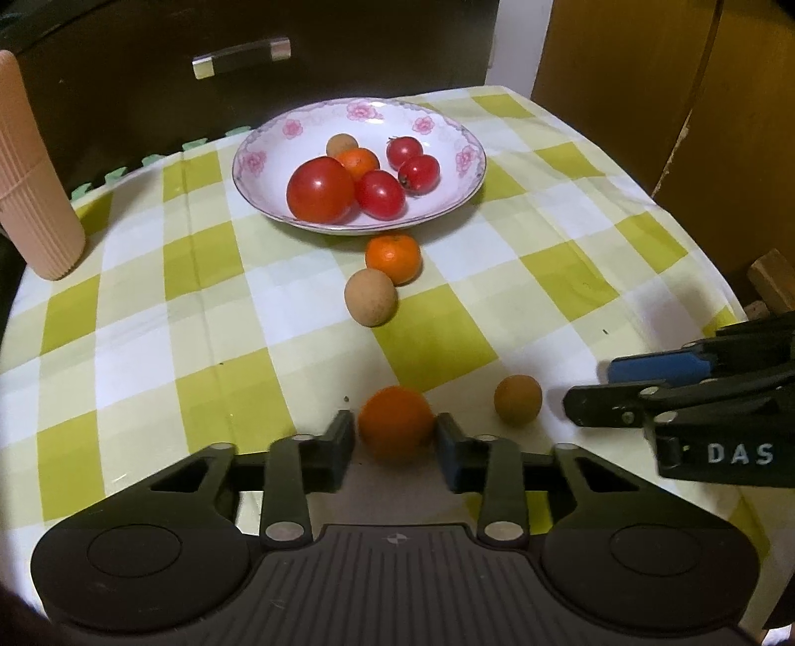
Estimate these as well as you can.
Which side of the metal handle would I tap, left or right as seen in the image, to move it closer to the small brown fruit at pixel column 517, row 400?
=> left
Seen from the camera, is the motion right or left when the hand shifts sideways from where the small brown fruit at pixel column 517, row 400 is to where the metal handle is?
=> left
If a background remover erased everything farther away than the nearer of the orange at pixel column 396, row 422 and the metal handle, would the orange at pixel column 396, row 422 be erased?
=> no
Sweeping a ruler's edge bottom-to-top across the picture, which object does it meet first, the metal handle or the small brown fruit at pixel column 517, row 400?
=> the small brown fruit
